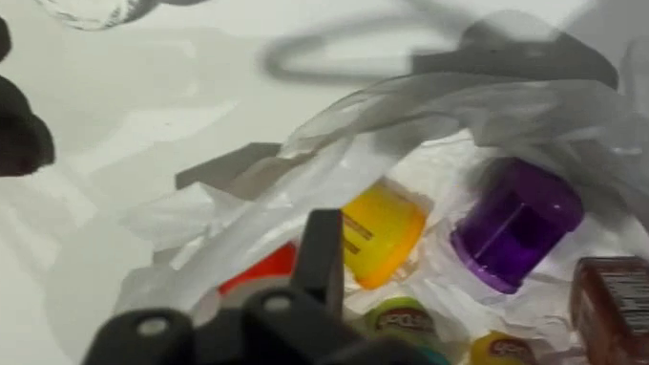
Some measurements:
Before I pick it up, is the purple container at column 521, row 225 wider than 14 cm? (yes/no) No
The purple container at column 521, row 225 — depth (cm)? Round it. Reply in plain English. 35 cm, roughly.
